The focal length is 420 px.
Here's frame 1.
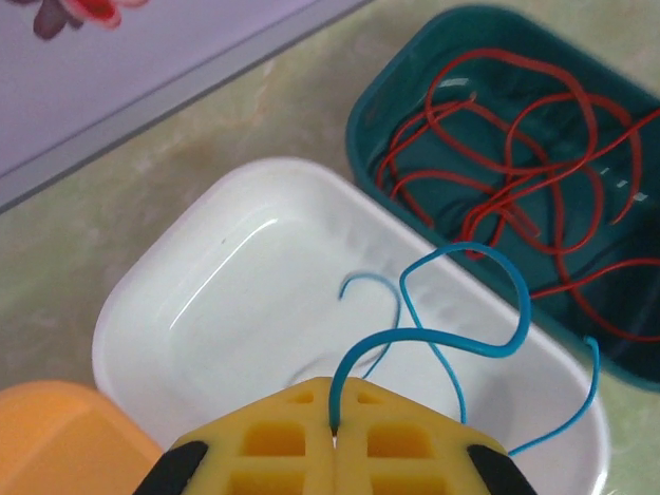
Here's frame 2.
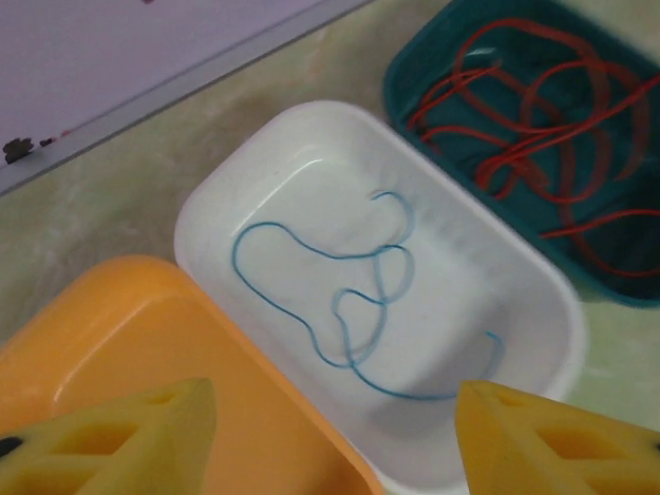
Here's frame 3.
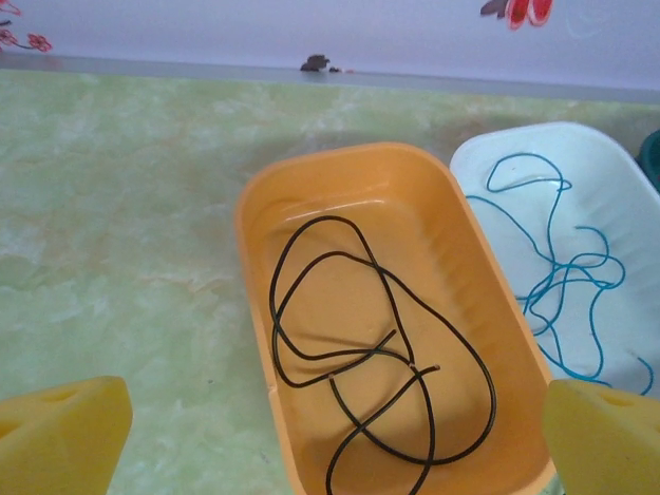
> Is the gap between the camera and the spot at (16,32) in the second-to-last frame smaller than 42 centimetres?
Yes.
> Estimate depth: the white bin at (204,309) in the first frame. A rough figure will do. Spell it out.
Twenty-seven centimetres.
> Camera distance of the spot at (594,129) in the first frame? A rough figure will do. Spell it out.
Twenty-seven centimetres.
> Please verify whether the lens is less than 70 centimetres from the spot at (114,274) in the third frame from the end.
Yes.
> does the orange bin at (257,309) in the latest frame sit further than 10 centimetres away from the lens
Yes.
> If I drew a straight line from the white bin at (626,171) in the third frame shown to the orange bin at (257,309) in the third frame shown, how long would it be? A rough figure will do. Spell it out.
Thirty-two centimetres.
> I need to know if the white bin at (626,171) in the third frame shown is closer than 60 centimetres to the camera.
Yes.
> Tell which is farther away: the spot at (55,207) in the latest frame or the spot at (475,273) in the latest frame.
The spot at (55,207) in the latest frame.
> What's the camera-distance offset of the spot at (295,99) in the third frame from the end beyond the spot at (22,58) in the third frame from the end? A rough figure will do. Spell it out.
Seven centimetres.
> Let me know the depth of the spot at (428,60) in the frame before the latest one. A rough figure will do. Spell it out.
Thirty-two centimetres.
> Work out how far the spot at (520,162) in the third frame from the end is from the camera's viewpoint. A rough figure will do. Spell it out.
Thirty centimetres.
